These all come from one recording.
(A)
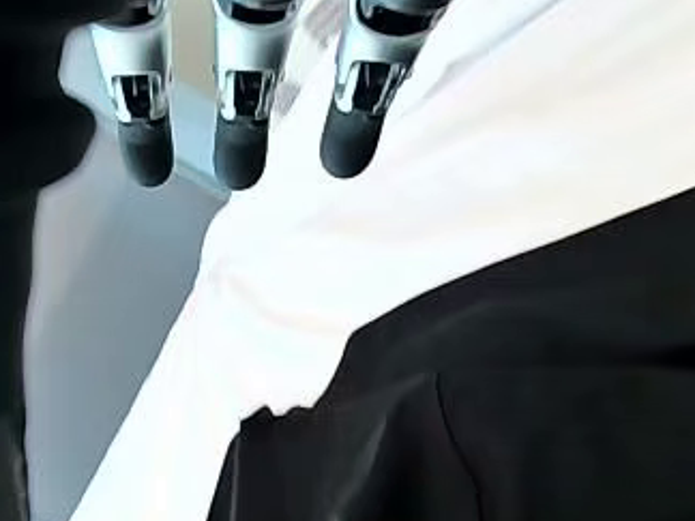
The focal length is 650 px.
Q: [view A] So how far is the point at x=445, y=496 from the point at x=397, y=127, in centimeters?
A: 33.1 cm
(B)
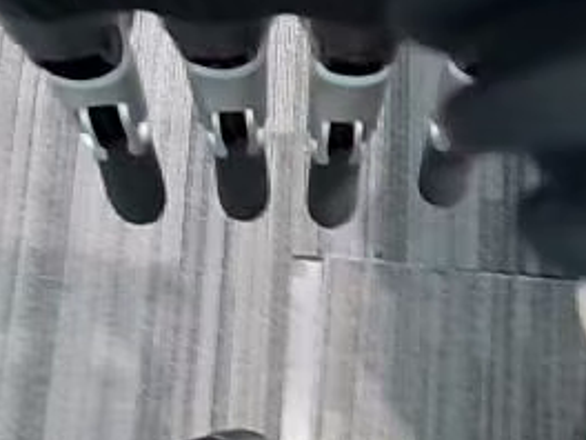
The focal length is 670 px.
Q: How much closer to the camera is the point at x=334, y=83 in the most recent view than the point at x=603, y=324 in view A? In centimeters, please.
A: 7.6 cm
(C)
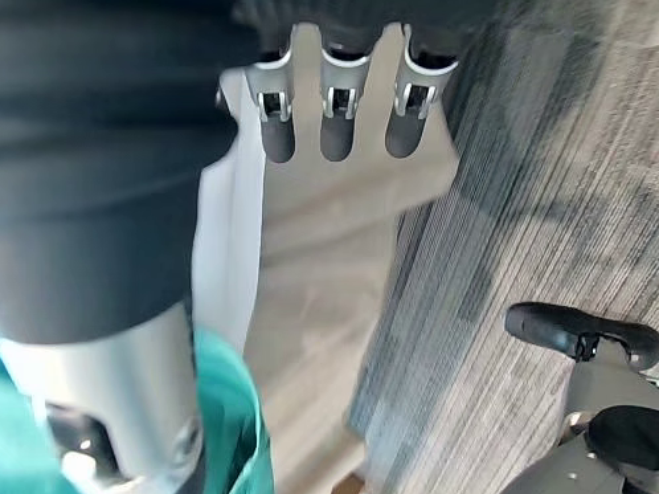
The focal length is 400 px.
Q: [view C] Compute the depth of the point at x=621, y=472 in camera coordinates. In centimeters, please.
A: 24.8 cm
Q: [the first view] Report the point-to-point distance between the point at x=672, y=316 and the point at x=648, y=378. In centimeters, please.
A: 2.2 cm
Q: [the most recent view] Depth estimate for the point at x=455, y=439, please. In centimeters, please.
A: 77.8 cm
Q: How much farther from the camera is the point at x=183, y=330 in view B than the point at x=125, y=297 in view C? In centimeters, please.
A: 48.8 cm
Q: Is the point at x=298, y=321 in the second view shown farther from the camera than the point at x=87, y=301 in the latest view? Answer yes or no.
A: Yes
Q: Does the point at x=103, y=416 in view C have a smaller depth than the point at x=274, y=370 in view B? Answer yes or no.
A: Yes
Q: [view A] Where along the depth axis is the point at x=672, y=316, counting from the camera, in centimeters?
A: 21.1 cm
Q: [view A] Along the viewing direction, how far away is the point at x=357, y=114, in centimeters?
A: 16.4 cm
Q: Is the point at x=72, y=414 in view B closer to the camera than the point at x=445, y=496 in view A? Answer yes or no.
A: No
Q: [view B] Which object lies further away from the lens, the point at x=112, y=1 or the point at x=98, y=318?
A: The point at x=98, y=318
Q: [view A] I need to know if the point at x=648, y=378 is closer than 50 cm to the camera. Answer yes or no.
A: Yes
